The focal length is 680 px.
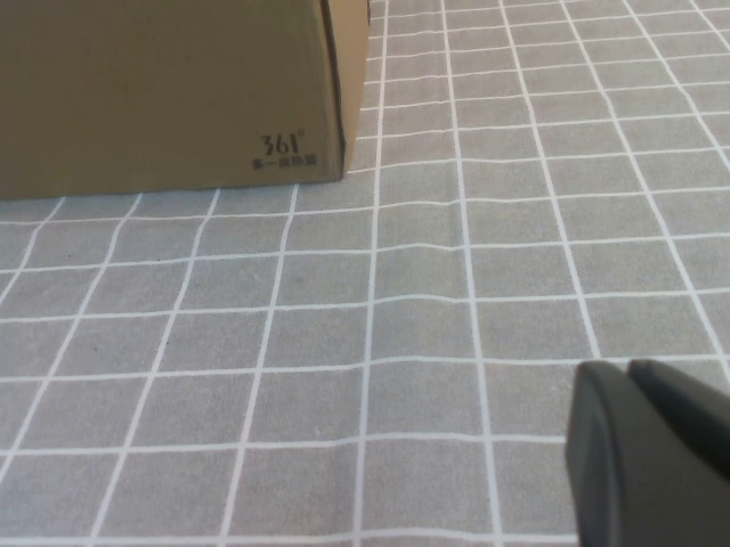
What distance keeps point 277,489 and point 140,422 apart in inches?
2.78

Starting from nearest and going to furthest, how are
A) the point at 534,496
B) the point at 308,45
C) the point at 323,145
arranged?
1. the point at 534,496
2. the point at 308,45
3. the point at 323,145

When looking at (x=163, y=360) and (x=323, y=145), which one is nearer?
(x=163, y=360)

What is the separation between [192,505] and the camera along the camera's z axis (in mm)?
257

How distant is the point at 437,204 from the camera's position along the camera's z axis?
14.94 inches

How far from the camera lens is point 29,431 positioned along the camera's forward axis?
0.955 ft

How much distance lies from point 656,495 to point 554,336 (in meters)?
0.23

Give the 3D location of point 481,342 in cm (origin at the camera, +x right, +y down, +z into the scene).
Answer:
(5.5, 2.7, 30.0)

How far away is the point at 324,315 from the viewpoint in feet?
1.06

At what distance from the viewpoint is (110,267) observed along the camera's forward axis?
368 mm

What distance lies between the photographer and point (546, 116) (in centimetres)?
43.5

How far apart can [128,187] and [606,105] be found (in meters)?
0.30

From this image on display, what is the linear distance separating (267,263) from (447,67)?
233 millimetres

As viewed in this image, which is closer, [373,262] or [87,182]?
[373,262]

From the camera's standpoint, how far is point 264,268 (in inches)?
13.94

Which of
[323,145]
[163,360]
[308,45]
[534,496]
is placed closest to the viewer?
[534,496]

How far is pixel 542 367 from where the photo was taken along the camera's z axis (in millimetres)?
287

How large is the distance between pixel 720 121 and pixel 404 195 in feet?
0.64

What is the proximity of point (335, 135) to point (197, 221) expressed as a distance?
9.2cm

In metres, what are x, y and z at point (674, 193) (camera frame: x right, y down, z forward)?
(0.168, -0.046, 0.364)

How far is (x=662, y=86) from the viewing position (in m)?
0.45

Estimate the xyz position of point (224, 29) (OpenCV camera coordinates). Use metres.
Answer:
(-0.065, -0.125, 0.343)

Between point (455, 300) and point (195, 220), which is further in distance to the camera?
point (195, 220)
